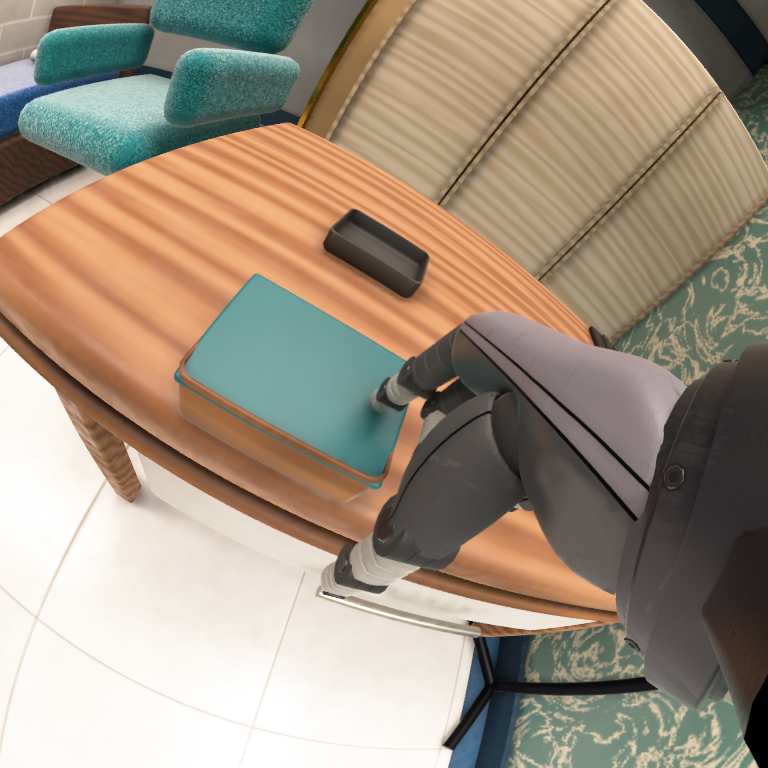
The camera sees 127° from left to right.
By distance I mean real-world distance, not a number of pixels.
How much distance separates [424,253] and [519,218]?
0.89 m

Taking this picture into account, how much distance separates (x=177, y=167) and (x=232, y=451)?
0.38 m

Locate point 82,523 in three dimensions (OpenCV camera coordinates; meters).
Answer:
(-0.764, 0.353, 0.587)

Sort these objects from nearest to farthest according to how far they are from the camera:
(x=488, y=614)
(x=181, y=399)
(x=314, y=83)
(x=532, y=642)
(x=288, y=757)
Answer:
(x=181, y=399)
(x=488, y=614)
(x=288, y=757)
(x=532, y=642)
(x=314, y=83)

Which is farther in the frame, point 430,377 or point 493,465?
point 430,377

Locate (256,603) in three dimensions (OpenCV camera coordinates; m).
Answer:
(-0.330, 0.568, 0.727)

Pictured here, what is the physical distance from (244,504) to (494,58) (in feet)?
4.21

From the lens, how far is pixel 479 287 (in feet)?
1.71

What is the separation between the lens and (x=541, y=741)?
21.91 inches

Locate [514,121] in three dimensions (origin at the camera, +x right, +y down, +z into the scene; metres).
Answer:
(0.424, -0.853, 0.839)

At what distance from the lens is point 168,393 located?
0.20 m

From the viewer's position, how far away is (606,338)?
742 mm

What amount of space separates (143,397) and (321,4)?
2269 millimetres

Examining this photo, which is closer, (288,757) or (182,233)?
(182,233)

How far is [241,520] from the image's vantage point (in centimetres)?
29.8

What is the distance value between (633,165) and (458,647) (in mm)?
1742

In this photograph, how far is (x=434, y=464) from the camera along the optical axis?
0.08 meters

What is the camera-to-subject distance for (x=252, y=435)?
178mm

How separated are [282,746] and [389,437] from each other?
981 mm

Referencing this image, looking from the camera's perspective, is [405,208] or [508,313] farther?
[405,208]

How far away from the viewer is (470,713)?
0.73m

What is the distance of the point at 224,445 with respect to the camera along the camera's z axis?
20.3 cm

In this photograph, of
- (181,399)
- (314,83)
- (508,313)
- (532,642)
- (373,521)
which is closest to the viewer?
(508,313)
